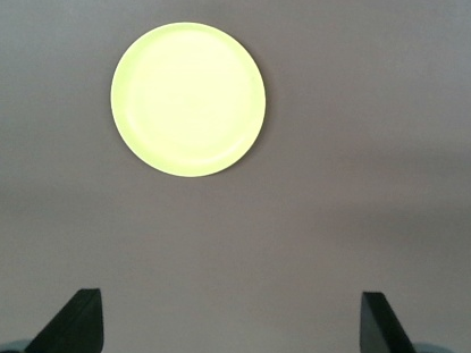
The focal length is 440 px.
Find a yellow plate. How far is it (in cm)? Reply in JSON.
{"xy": [188, 94], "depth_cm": 53.6}
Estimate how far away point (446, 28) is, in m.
0.52
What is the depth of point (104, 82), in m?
0.54
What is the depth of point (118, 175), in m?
0.56
